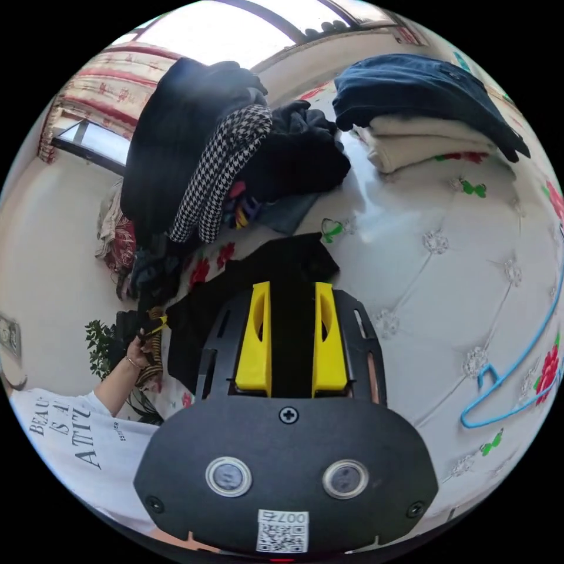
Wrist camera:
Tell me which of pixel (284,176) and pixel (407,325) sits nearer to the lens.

For pixel (284,176) versus pixel (407,325), closer to the camera is pixel (407,325).

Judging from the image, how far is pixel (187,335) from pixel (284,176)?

Between pixel (187,335) and pixel (284,176), the distance is 54.9 centimeters.

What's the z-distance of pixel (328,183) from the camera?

Along the camera's viewing axis, pixel (328,183) is 30.0 centimeters out.

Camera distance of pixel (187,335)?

Seen from the camera, pixel (187,335) lies at a depth of 50.5 centimeters.

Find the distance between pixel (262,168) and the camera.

Relative to the camera, pixel (262,168) sits at a depth of 27.3 centimeters.

